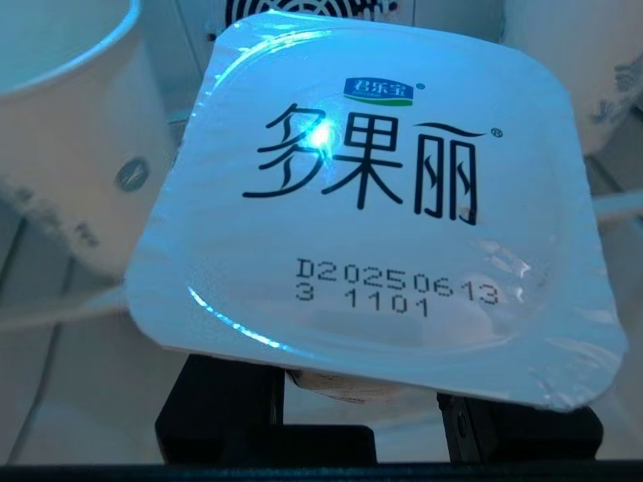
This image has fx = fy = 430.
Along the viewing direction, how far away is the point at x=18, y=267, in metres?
Approximately 0.183 m.
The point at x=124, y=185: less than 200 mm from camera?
Yes.
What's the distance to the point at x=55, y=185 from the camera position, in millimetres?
Approximately 136 mm.
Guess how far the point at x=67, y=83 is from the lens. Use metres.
Approximately 0.117 m.
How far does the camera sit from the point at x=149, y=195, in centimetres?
Approximately 16.4 cm.
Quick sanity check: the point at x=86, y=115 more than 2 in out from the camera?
Yes.
